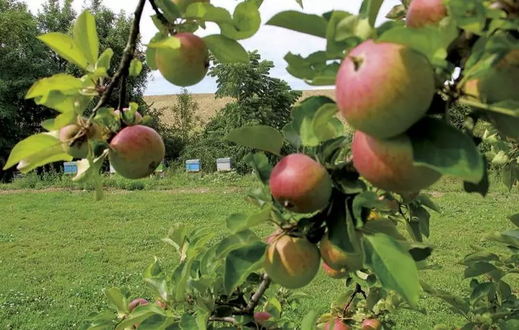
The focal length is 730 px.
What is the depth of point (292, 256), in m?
0.727
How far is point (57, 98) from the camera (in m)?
0.747
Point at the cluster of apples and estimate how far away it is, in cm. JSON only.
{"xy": [123, 146], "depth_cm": 77.6}
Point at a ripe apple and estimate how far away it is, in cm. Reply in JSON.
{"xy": [383, 88], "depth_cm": 53.1}
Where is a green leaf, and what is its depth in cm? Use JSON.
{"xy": [392, 266], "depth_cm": 62.6}
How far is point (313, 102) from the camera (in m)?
0.669
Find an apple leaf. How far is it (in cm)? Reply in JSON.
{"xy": [446, 150], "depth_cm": 55.1}
